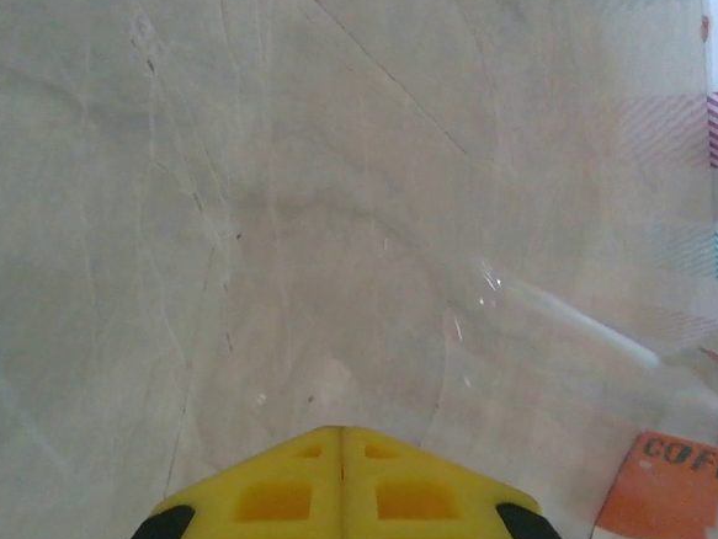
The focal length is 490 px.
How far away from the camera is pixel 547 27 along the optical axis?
22.4 cm

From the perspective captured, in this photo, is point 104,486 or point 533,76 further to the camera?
point 533,76

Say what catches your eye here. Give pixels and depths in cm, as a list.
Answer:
- orange label [669,486]: 40.2 cm

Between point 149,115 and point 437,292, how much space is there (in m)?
0.127

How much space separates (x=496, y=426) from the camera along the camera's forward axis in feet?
0.826

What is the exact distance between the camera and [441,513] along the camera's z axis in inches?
2.77

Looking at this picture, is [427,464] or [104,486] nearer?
[427,464]

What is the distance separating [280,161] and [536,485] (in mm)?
271

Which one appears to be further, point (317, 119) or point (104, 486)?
point (317, 119)

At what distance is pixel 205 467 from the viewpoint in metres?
0.132

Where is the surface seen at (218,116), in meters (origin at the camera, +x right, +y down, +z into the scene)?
(-0.035, -0.038, 0.119)

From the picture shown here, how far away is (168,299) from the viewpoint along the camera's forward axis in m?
0.117

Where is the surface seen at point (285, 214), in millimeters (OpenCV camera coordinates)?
(-21, -16, 137)

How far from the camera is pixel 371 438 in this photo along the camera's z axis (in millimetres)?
83

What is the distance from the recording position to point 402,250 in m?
0.176

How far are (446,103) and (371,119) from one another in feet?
0.133

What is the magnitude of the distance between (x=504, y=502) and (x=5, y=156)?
0.105 metres

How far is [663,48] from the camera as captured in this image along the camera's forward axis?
33.6 centimetres
